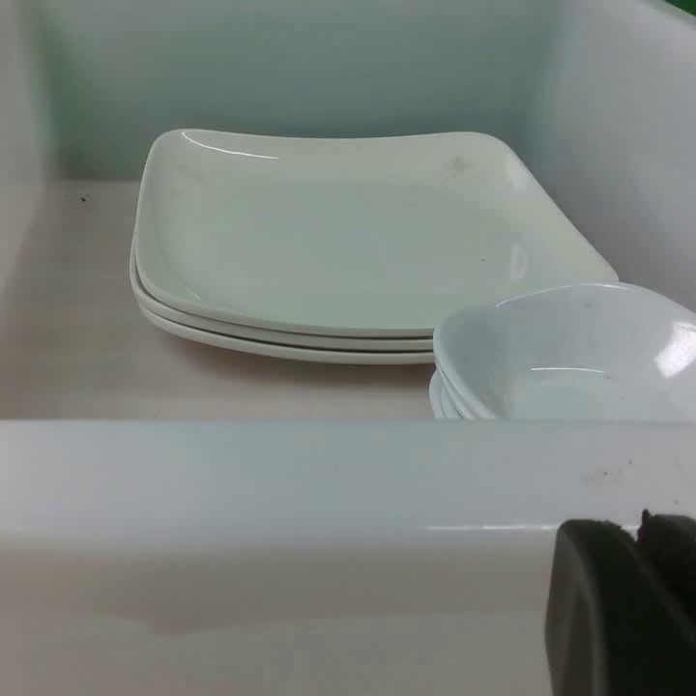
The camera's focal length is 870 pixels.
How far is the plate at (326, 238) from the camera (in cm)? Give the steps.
Physical size ≈ 23.4 cm
Edges: (135, 232), (581, 236)
Apparent size = √((581 − 135)² + (236 − 232)²) = 446 px
Depth = focal length × physical size / apparent size = 870 × 23.4 / 446 = 45.6 cm
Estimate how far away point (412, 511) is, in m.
0.14
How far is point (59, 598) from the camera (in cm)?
12.9
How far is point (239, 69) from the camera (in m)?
0.56
